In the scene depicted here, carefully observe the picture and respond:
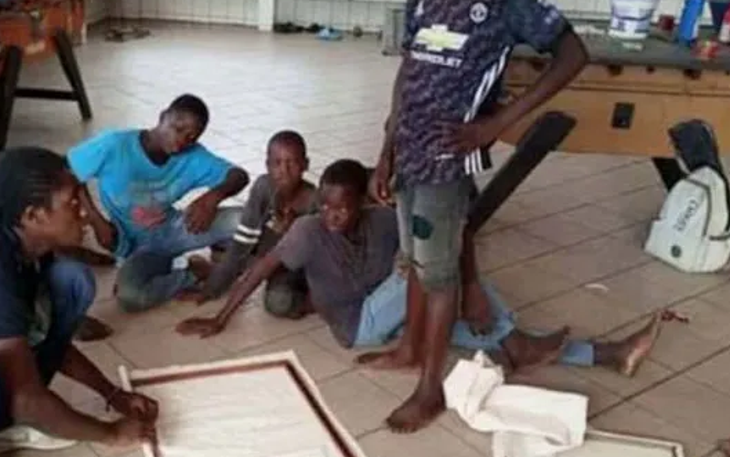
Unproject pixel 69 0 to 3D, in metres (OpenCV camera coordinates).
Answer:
(-1.49, -1.14, 4.02)

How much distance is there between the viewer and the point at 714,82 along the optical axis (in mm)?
2978

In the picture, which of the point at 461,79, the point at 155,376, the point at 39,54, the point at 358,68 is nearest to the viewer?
the point at 461,79

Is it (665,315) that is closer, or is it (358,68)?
(665,315)

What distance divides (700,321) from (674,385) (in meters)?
0.47

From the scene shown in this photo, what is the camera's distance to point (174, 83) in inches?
210

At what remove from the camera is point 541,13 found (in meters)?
1.76

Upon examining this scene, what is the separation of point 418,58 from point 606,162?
2793 mm

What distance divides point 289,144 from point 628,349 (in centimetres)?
113

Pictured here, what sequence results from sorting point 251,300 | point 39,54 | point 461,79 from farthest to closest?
1. point 39,54
2. point 251,300
3. point 461,79

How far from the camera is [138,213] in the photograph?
8.47 ft

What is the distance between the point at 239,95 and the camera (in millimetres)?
5098

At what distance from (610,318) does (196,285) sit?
1335 millimetres

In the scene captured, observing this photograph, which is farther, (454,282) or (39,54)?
(39,54)

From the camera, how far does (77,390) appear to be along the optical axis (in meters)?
2.07

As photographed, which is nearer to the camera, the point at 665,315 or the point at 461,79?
the point at 461,79

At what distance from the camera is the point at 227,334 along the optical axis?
7.94 ft

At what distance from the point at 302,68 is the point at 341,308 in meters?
3.94

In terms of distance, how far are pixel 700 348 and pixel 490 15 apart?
4.50 ft

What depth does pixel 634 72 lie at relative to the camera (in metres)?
2.95

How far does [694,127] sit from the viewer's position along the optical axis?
3066 mm

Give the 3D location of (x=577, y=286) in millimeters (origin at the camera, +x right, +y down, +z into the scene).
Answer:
(737, 200, 2935)

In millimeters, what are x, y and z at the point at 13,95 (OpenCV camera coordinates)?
(-1581, -594, 3596)
